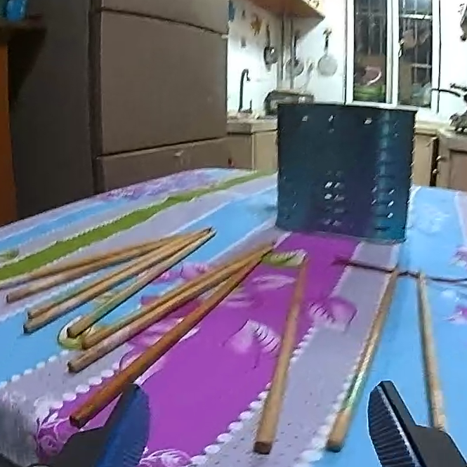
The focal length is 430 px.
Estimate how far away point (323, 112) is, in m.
0.409
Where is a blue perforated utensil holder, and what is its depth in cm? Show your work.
Position in the image: (343, 177)
Opposite edges: (277, 167), (410, 177)
Span in pixels = sqrt((410 - 277)^2 + (177 - 167)^2) = 133 px
Actual span ≈ 14.1 cm
Depth = focal length * actual span / span in pixels = 430 * 14.1 / 133 = 45.6 cm
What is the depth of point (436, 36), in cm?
290.7
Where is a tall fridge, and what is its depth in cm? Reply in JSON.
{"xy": [146, 7], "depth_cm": 89.6}
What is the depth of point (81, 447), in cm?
8.4
